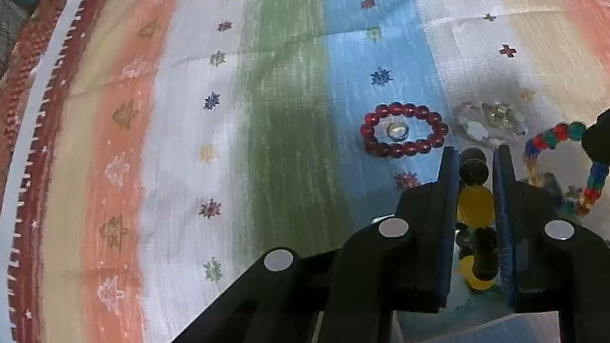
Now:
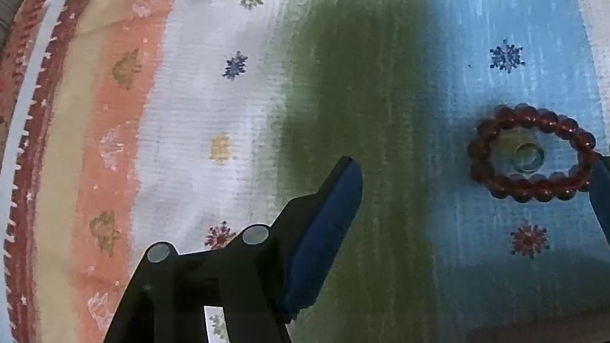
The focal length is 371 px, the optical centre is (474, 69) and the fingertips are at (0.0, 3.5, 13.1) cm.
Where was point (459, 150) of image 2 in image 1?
[356, 133]
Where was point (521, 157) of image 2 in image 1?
[395, 132]
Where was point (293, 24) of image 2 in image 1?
[247, 72]
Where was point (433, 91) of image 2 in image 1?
[337, 102]
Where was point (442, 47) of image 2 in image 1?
[341, 76]
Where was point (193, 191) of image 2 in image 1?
[187, 186]
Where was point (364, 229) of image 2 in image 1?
[303, 186]
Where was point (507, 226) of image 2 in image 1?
[391, 172]
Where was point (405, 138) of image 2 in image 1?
[324, 132]
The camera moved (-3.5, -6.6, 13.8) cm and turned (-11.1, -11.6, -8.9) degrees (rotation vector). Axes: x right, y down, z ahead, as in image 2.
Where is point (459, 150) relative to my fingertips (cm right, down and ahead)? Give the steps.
In image 1: (356, 133)
Lens distortion: small
Without the rotation = (356, 133) rotated by (11.1, 11.6, 8.9) degrees = (433, 47)
Shift in y = 47 − 150 = -103 px
Pixels from centre = 47 − 69 = -22 px
Depth = (focal length × move down − pixels from centre × move ahead) / shift = (371 × (-6.6) − (-22) × 13.8) / (-103) = (-2448.6 − (-303.6)) / (-103) = -2145 / (-103) = 20.8 cm
Right of the camera = (x − centre x) × depth / focal length = (459 − 474) × 20.8 / 371 = -0.8 cm
Down from the camera = (y − centre y) × depth / focal length = (150 − 69) × 20.8 / 371 = 4.5 cm
From the fingertips = (right, down, depth) − fingertips = (-0.8, 4.5, 20.8) − (0.0, 3.5, 13.1) = (-0.8, 1.0, 7.7) cm
Is that point where the fingertips would close? no
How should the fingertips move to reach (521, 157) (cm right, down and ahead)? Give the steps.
In image 1: (395, 132)
Lens distortion: small
Without the rotation = (395, 132) rotated by (11.1, 11.6, 8.9) degrees = (469, 52)
Shift in y = 52 − 157 = -105 px
Pixels from centre = 52 − 69 = -17 px
Depth = (focal length × move down − pixels from centre × move ahead) / shift = (371 × (-6.6) − (-17) × 13.8) / (-105) = (-2448.6 − (-234.6)) / (-105) = -2214 / (-105) = 21.1 cm
Right of the camera = (x − centre x) × depth / focal length = (521 − 474) × 21.1 / 371 = 2.7 cm
Down from the camera = (y − centre y) × depth / focal length = (157 − 69) × 21.1 / 371 = 5.0 cm
From the fingertips = (right, down, depth) − fingertips = (2.7, 5.0, 21.1) − (0.0, 3.5, 13.1) = (2.7, 1.5, 8.0) cm
Is that point where the fingertips would close? no
